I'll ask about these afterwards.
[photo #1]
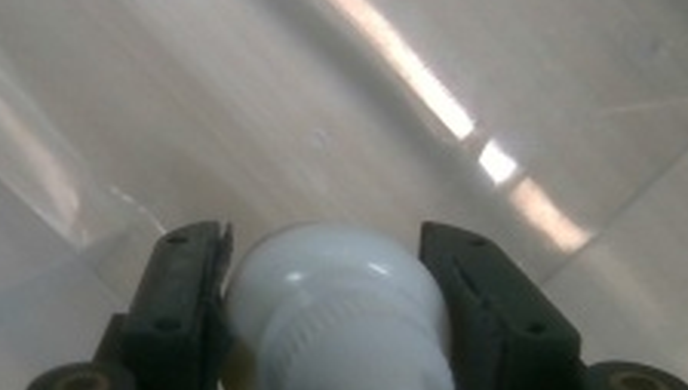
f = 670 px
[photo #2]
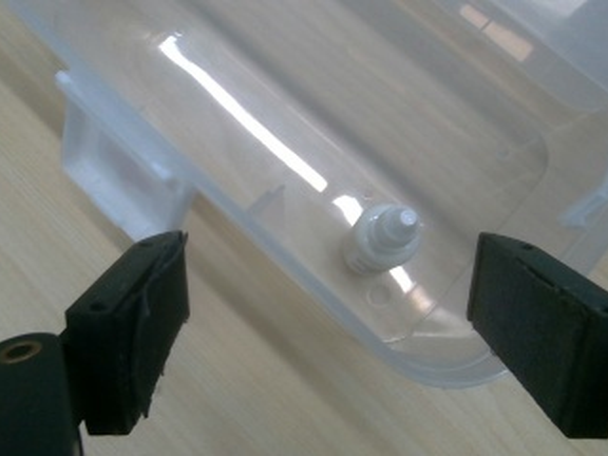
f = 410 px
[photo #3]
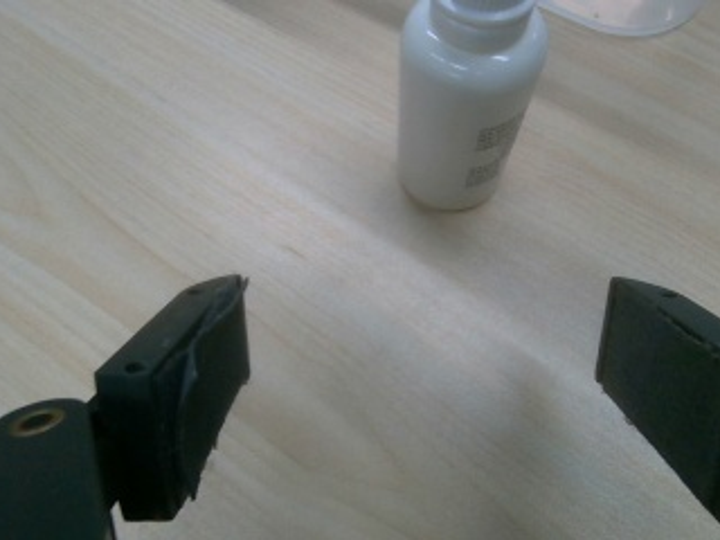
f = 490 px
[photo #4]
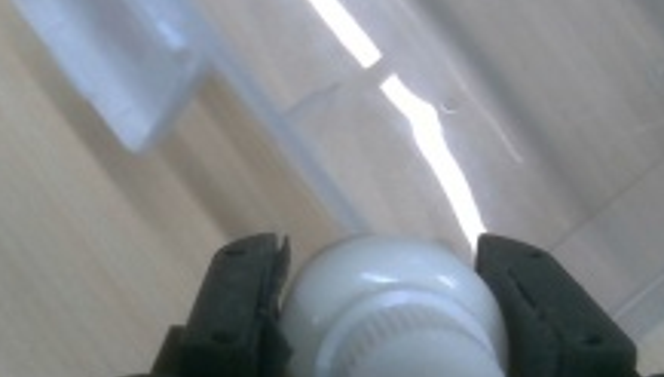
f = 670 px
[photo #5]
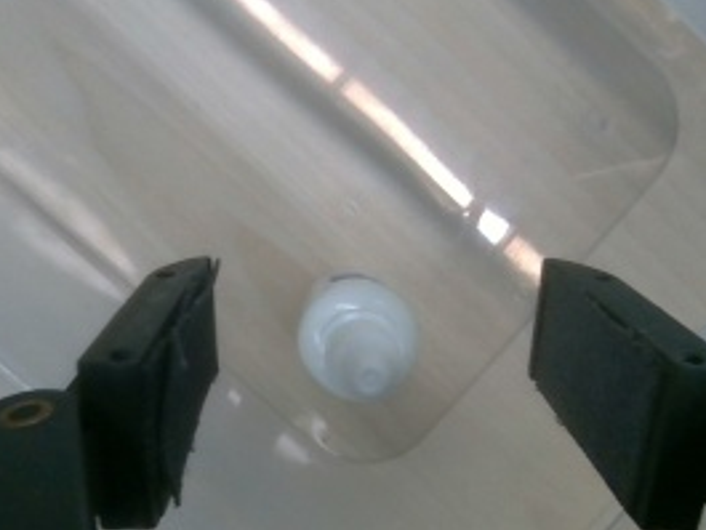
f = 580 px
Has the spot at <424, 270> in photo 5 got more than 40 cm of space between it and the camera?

no

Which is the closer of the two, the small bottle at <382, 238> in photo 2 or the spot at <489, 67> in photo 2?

small bottle at <382, 238> in photo 2

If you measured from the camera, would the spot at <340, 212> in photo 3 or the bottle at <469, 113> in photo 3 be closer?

bottle at <469, 113> in photo 3

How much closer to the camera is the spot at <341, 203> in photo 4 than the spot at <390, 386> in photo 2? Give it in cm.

5.2

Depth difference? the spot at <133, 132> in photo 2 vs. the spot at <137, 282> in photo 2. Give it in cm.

7.5

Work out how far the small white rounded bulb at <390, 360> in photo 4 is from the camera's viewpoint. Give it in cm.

7.2

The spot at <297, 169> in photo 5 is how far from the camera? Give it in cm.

19.7

